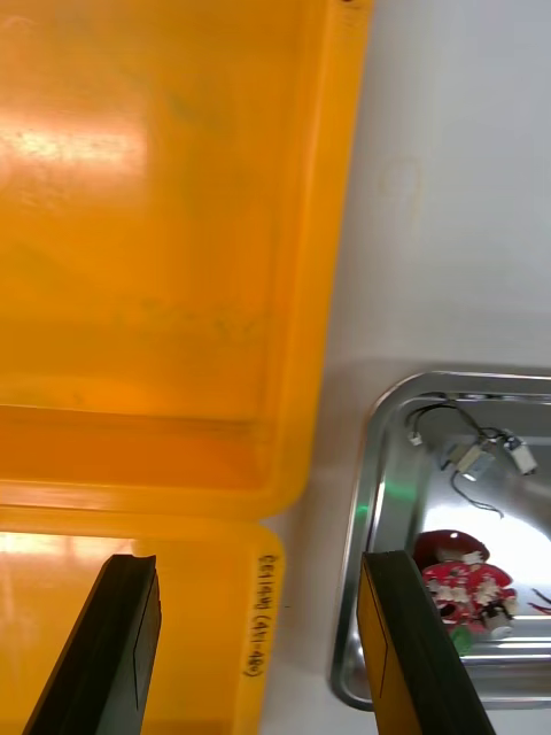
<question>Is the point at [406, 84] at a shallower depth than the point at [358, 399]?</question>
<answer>Yes.</answer>
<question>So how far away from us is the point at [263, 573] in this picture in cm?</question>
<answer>Around 22.9 cm.</answer>
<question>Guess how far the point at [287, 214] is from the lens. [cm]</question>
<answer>Around 23.9 cm.</answer>
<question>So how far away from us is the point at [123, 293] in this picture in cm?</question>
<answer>Around 24.8 cm.</answer>
